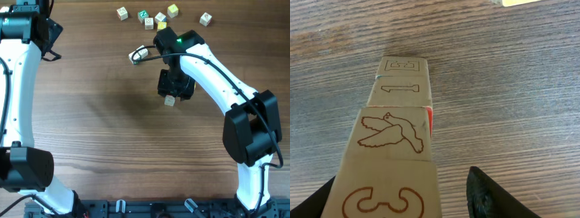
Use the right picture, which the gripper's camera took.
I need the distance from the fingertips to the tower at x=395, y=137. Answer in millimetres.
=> 26
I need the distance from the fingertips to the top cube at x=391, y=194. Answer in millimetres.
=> 37
